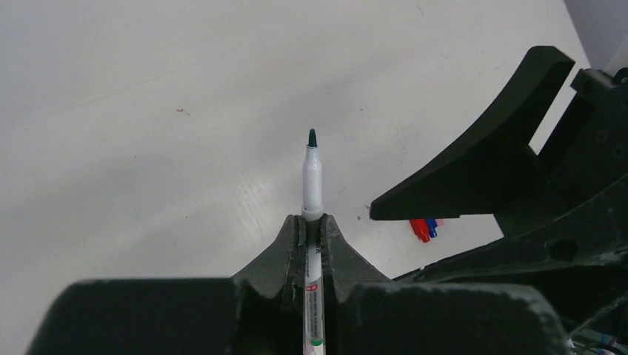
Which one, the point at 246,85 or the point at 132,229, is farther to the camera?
the point at 246,85

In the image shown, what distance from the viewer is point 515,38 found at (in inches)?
17.84

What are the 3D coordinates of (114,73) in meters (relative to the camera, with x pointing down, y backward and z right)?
(-0.090, -0.268, -0.172)

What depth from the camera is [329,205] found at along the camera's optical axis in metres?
0.330

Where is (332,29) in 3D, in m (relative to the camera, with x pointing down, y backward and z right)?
(-0.164, -0.348, 0.016)

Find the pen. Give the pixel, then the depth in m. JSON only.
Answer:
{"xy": [311, 174], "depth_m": 0.130}

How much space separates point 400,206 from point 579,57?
535mm

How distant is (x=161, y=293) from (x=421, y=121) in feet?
1.257

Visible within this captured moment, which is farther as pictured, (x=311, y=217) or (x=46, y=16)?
(x=46, y=16)

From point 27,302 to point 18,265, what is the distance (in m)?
0.028

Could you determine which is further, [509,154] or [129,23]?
[129,23]

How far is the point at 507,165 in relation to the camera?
16.2cm

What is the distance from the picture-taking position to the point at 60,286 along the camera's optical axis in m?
0.244

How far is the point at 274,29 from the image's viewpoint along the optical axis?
32.4cm

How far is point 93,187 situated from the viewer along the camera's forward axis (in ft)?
0.842

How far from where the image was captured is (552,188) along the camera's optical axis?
148 mm

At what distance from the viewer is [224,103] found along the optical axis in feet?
0.983

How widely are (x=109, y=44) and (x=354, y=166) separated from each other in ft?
0.816
